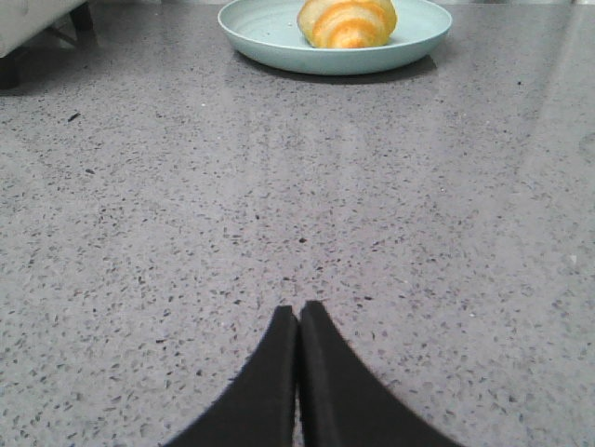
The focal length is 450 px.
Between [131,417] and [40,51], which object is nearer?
[131,417]

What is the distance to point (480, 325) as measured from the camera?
168mm

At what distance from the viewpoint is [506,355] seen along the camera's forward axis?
0.519 ft

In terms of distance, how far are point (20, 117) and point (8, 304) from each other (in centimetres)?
17.3

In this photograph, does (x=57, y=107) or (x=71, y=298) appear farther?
(x=57, y=107)

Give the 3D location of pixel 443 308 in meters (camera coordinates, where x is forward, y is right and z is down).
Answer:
(0.174, 0.054, 0.036)

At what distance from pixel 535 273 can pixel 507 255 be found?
0.043 ft

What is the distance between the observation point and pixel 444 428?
13.8cm

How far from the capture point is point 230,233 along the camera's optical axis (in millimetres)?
208

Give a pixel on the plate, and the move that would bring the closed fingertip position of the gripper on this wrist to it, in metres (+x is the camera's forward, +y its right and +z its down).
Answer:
(270, 33), offset (0.317, -0.030, -0.203)

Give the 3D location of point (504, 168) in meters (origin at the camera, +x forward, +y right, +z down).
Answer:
(0.253, 0.112, -0.025)

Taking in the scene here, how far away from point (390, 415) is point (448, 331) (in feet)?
0.35

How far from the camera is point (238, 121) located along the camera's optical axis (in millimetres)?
298

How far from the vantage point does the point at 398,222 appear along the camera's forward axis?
215 millimetres

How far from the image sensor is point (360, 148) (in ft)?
0.89

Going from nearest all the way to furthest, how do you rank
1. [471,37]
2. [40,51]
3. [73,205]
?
[73,205] → [40,51] → [471,37]

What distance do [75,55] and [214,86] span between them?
0.14 meters

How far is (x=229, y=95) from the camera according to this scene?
330mm
